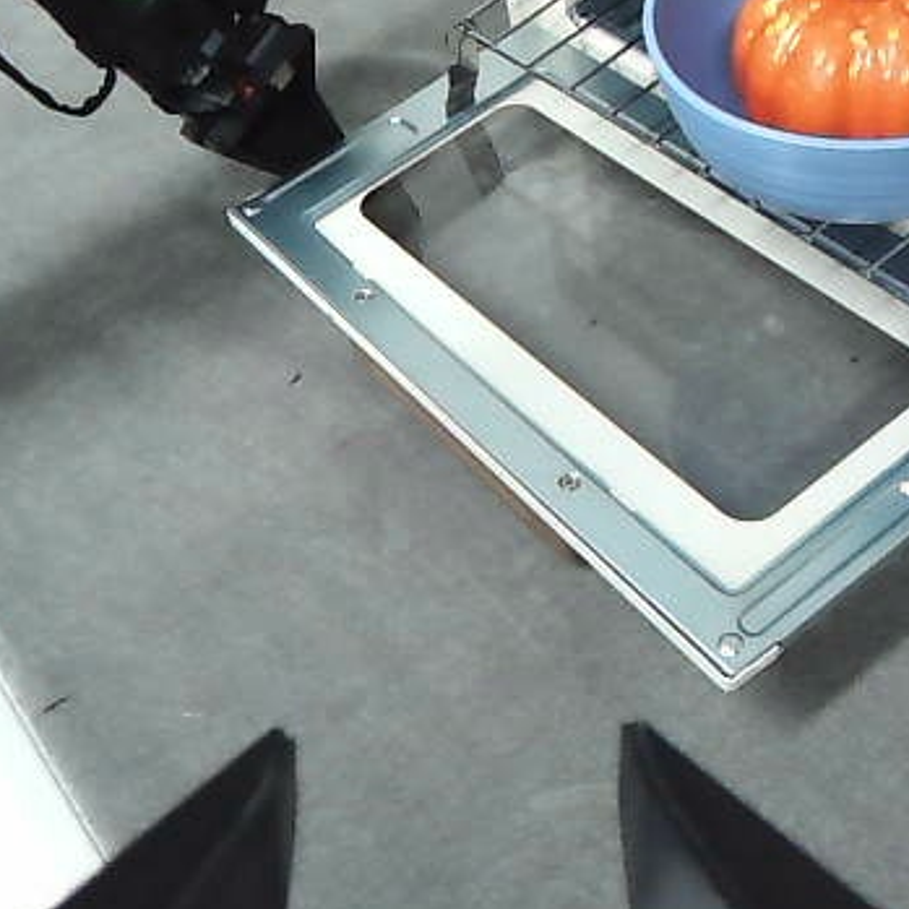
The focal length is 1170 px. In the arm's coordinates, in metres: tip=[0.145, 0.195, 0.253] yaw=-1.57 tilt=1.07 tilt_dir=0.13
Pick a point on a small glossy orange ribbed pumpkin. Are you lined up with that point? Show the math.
Small glossy orange ribbed pumpkin: at (886, 24)
Spot straight below the gripper: below the picture
Gap right in the picture ≈ 0.101 m
Gap up in the picture ≈ 0.246 m
Picture right, in the arm's axes = (cos(yaw), sin(yaw)) = (cos(-1.57), sin(-1.57)) = (0.001, -1.000)
Picture up, in the arm's axes = (-sin(yaw), cos(yaw)) = (1.000, 0.001)
Move = gap right · picture right + gap up · picture up = 0.101 · (0.001, -1.000) + 0.246 · (1.000, 0.001) = (0.246, -0.101) m
Target = tip + move = (0.145, 0.195) + (0.246, -0.101) = (0.391, 0.094) m
Length of the move = √(0.246² + (-0.101)²) = 0.266 m
Lined up (within 0.02 m)? 0.266 ≥ 0.02, so no
